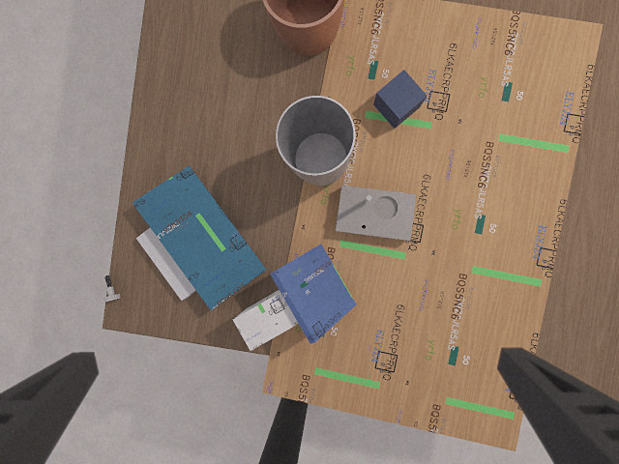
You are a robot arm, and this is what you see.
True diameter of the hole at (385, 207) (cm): 3 centimeters
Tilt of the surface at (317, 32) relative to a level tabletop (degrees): 87 degrees
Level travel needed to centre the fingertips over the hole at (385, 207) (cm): 9 centimeters
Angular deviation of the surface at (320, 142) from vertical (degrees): 90 degrees
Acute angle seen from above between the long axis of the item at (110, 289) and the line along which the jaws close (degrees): 77 degrees
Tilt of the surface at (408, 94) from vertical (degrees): 90 degrees
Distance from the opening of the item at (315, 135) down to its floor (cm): 11 centimeters
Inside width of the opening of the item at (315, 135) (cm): 7 centimeters
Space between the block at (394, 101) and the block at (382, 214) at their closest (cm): 8 centimeters
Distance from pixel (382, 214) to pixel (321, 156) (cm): 10 centimeters
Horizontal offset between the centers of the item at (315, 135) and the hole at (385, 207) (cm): 10 centimeters
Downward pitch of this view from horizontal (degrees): 86 degrees
